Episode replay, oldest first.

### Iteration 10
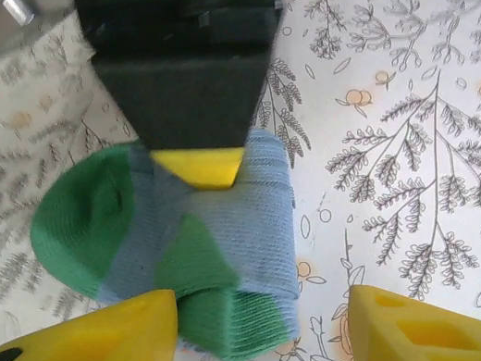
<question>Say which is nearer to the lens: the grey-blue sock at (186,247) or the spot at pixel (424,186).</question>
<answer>The grey-blue sock at (186,247).</answer>

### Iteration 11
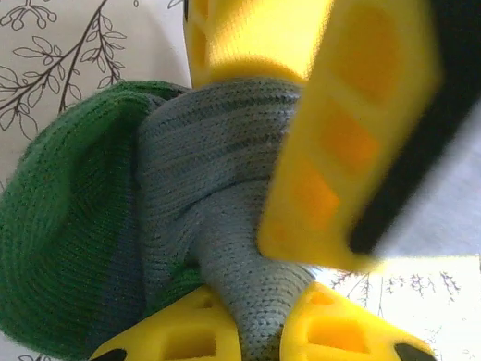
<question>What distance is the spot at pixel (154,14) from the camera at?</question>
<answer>13.5 centimeters.</answer>

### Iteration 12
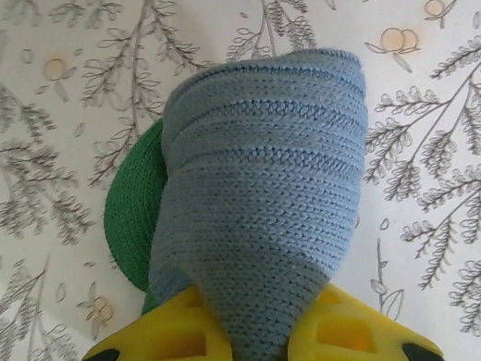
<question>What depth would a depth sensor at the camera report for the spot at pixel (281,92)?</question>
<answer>7.1 centimeters.</answer>
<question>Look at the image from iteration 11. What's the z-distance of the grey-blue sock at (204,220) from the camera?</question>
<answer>8.4 centimeters.</answer>
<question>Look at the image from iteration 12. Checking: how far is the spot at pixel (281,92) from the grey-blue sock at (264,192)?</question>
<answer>2.0 centimeters.</answer>
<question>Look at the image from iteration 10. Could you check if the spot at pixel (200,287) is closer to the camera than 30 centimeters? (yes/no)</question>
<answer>Yes.</answer>
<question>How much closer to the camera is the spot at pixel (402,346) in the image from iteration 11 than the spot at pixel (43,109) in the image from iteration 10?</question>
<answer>16.3 centimeters.</answer>
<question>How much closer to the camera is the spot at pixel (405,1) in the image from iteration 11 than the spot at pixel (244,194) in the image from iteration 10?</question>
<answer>10.9 centimeters.</answer>
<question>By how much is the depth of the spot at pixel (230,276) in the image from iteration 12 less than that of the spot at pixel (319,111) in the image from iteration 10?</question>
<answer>12.6 centimeters.</answer>
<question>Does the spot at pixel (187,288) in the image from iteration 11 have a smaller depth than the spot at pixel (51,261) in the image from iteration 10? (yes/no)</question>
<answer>Yes.</answer>
